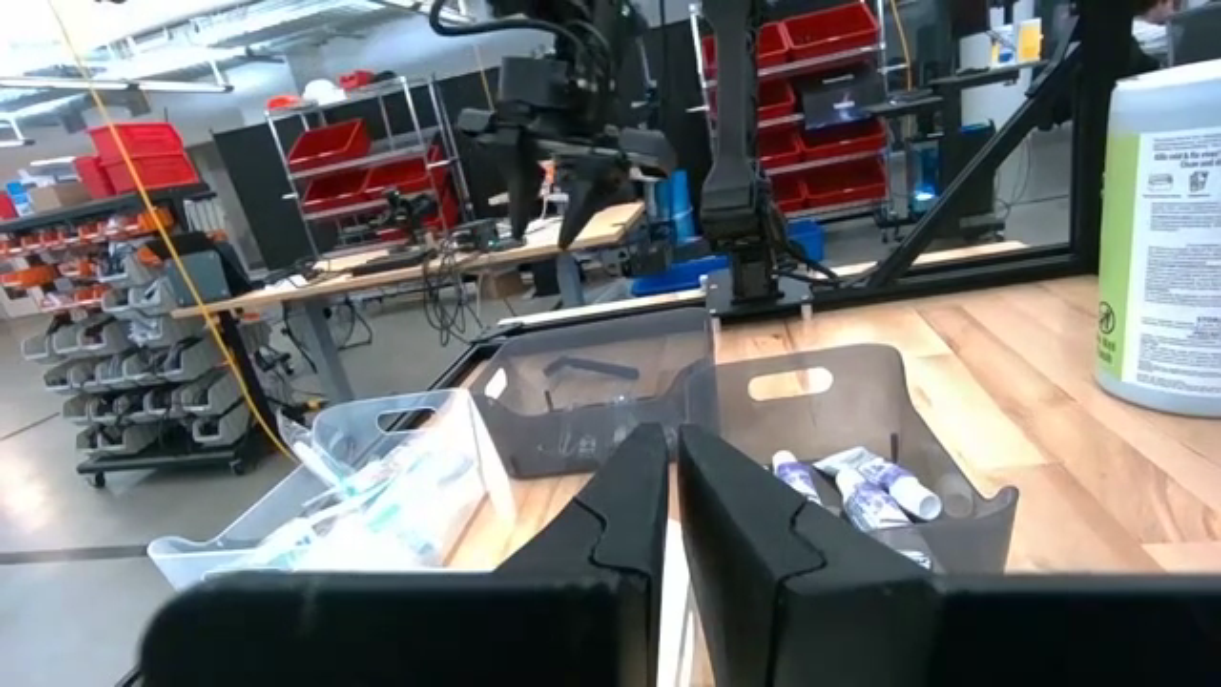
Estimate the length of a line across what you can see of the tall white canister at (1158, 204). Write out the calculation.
True span ≈ 21.2 cm
Endpoints: (1158, 73), (1158, 409)
Span in the image = 409 - 73 = 336 px
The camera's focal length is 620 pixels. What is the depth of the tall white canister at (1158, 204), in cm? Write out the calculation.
Depth = focal length * true span / span in the image = 620 * 21.2 / 336 = 39.1 cm
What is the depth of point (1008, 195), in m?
4.026
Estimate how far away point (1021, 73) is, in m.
3.266
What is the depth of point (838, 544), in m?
0.064
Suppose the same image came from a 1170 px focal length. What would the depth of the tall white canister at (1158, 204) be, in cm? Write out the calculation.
Depth = focal length * true span / span in the image = 1170 * 21.2 / 336 = 73.8 cm
